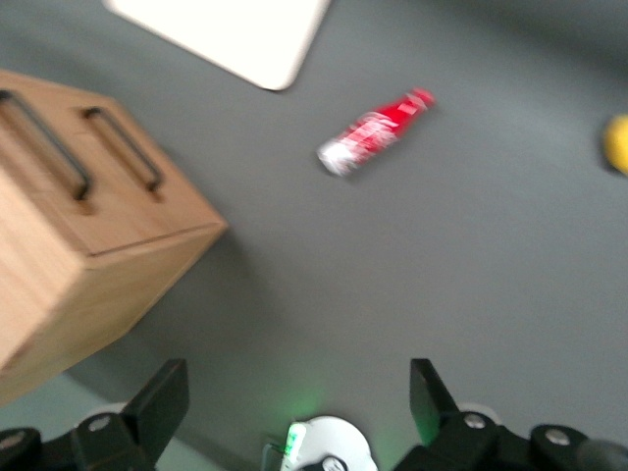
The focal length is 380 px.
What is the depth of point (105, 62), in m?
0.716
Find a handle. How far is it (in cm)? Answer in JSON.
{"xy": [79, 193], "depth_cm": 45.5}
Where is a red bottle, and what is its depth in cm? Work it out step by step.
Location: (378, 128)
Edge pixels: (366, 114), (389, 145)
Span in the image = √((389 - 366)² + (145 - 114)²) = 39 px
Physical span ≈ 6.4 cm
Depth = focal length · physical span / span in the image = 380 · 6.4 / 39 = 62.4 cm
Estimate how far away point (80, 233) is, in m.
0.426
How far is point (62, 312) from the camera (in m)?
0.447
